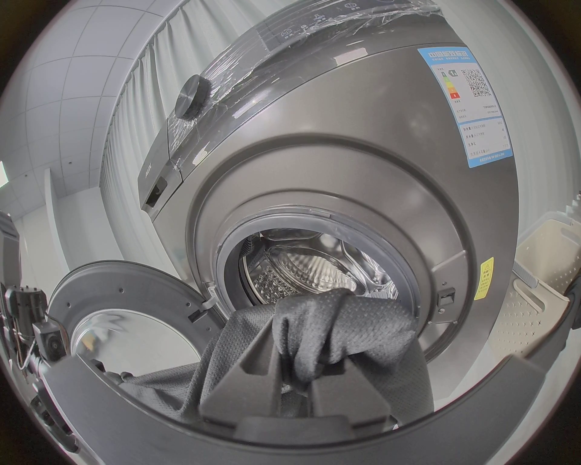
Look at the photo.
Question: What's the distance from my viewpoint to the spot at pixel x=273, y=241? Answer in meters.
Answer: 0.562 m.

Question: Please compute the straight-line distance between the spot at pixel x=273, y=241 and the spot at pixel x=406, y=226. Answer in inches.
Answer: 18.4 in.

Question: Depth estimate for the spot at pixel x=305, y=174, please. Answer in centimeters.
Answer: 14.9 cm.

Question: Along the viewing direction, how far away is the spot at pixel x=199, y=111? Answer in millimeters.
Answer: 144 mm.

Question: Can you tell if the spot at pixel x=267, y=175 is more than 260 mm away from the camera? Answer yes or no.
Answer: No.

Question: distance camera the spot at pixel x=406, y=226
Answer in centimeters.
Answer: 13.0 cm.

